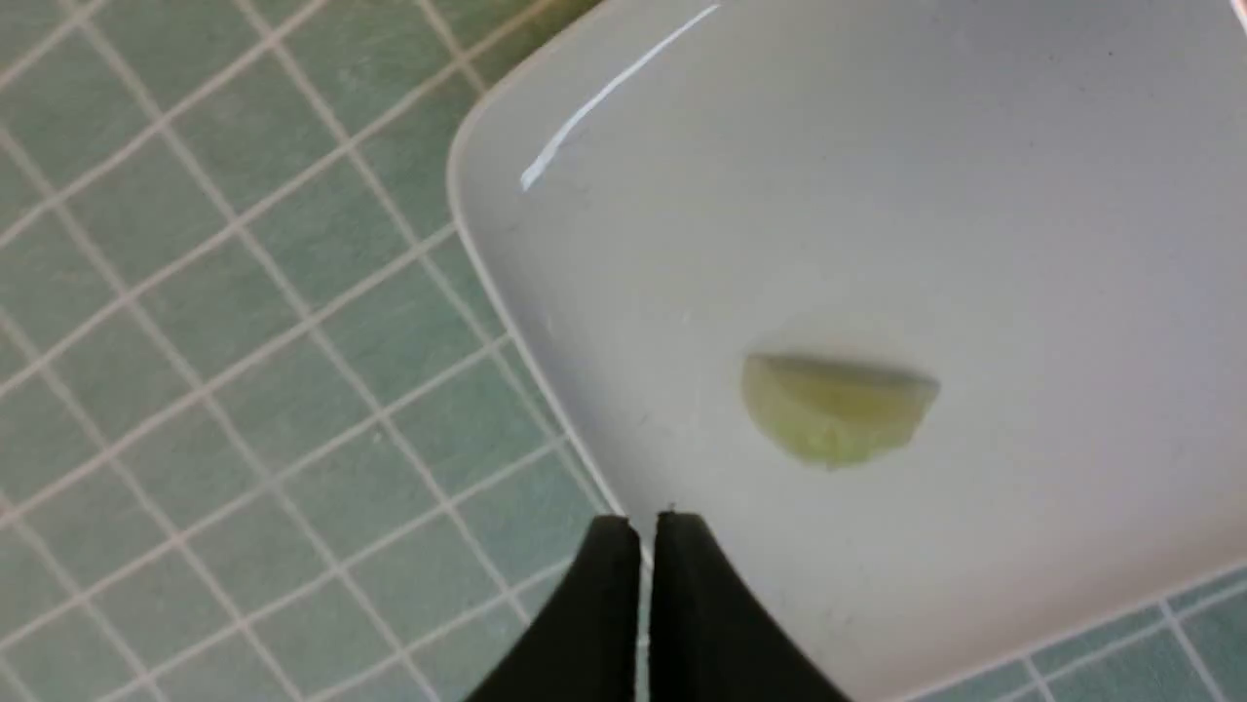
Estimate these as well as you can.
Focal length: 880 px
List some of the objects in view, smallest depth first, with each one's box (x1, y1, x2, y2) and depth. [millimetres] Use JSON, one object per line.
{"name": "white plastic tray", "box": [449, 0, 1247, 700], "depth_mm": 264}
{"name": "green lime wedge", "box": [742, 355, 938, 467], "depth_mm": 273}

